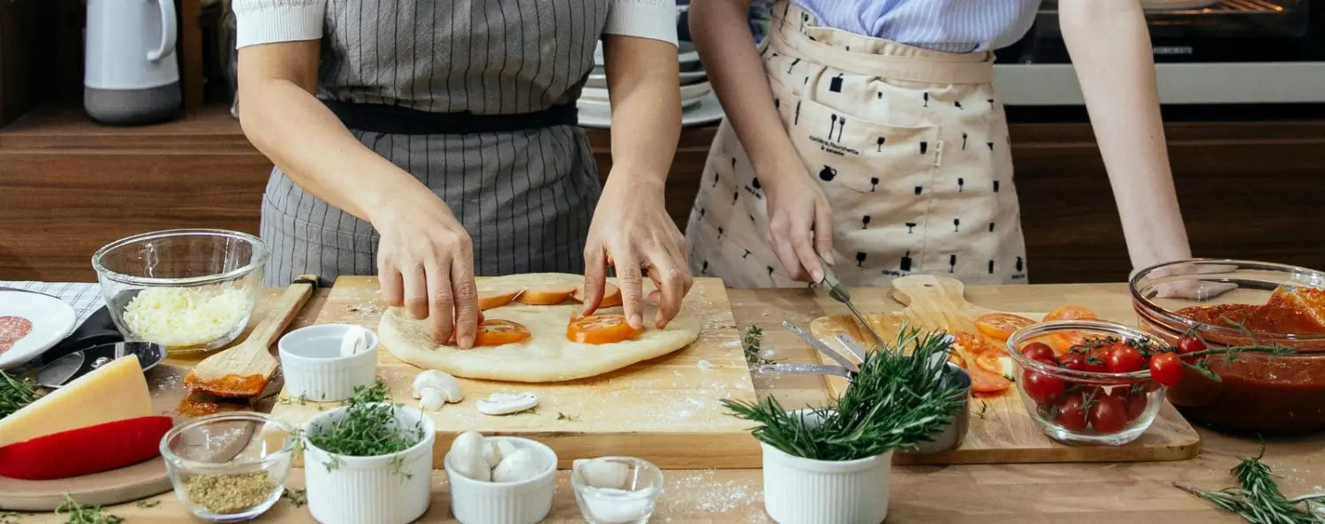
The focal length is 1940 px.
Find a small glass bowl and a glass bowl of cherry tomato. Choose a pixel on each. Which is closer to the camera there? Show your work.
Small glass bowl: pixel (190, 272), depth ~ 182.3 cm
Glass bowl of cherry tomato: pixel (1091, 380), depth ~ 150.3 cm
Comparison: 150.3 < 182.3
Answer: glass bowl of cherry tomato
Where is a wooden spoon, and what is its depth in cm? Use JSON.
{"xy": [251, 352], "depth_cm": 164.9}
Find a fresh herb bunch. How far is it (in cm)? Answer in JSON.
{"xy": [868, 406], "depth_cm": 144.9}
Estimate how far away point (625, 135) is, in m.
1.868
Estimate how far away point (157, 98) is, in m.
2.592
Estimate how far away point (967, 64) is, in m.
2.015
